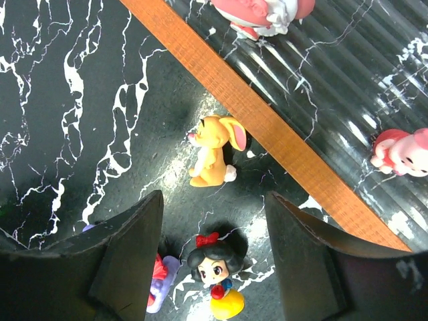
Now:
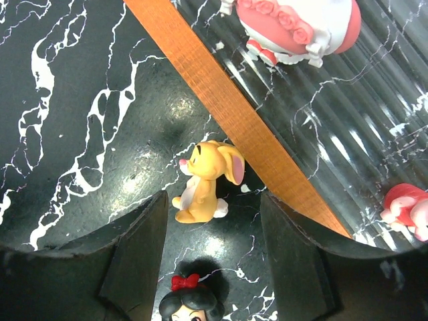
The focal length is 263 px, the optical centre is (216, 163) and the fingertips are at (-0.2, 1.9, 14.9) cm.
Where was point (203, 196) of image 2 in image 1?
[212, 163]
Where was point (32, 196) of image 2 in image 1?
[79, 181]
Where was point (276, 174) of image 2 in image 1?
[276, 141]
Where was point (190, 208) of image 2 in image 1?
[201, 174]
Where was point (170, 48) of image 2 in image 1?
[168, 40]
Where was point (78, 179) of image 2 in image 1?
[112, 163]
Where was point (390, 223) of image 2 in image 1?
[380, 167]
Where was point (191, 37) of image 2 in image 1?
[184, 27]
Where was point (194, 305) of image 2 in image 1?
[215, 257]
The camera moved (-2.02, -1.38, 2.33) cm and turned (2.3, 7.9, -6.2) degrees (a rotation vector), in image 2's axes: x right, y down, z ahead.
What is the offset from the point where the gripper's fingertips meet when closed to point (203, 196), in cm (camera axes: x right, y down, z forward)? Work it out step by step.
Match in image 1: (212, 163)
Lens distortion: small
With the camera's turn undone = (212, 163) rotated by (-2.3, -7.9, 6.2) degrees = (175, 171)
Disparity in x = 175 - 203 = -28 px
Pixels from centre = 175 - 216 = -41 px
Depth = (focal length * move right - pixels from centre * move ahead) / disparity = (263 * (-2.02) - (-41) * 2.33) / (-28) = (-531.26 - (-95.53)) / (-28) = -435.73 / (-28) = 15.6 cm
Right of the camera = (x - centre x) * depth / focal length = (203 - 216) * 15.6 / 263 = -0.8 cm
Down from the camera = (y - centre y) * depth / focal length = (196 - 163) * 15.6 / 263 = 2.0 cm
Offset = (right, down, depth) - fingertips = (-0.8, 2.0, 15.6) - (-0.2, 1.9, 14.9) = (-0.6, 0.1, 0.7) cm
Between the fingers? yes
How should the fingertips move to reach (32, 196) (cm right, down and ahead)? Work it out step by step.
Match in image 1: (79, 181)
Lens distortion: small
With the camera's turn undone = (79, 181) rotated by (-2.3, -7.9, 6.2) degrees = (27, 175)
Disparity in y = 175 - 196 = -21 px
Pixels from centre = 175 - 163 = 12 px
Depth = (focal length * move down - pixels from centre * move ahead) / disparity = (263 * (-1.38) - 12 * 2.33) / (-21) = (-362.94 - 27.96) / (-21) = -390.9 / (-21) = 18.6 cm
Right of the camera: about -13.2 cm
Down from the camera: about 2.4 cm
Offset = (right, down, depth) - fingertips = (-13.2, 2.4, 18.6) - (-0.2, 1.9, 14.9) = (-13.0, 0.5, 3.7) cm
Between the fingers? no
